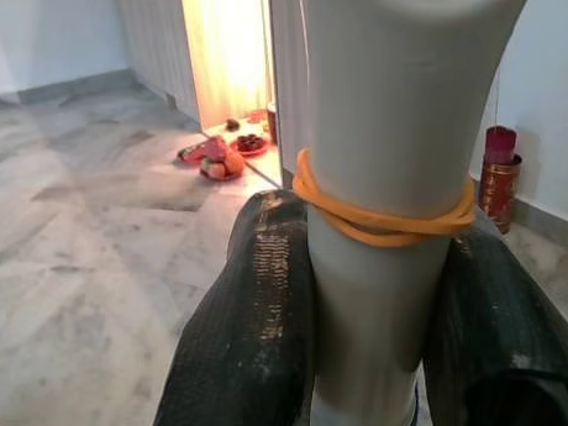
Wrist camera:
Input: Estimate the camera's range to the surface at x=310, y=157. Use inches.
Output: That's 2.6 in.
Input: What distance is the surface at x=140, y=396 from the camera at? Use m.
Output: Estimated at 1.072 m.
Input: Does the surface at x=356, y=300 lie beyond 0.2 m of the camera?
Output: no
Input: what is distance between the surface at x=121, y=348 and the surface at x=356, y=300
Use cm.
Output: Roughly 120.9 cm.
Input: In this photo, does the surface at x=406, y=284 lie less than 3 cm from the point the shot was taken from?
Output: no
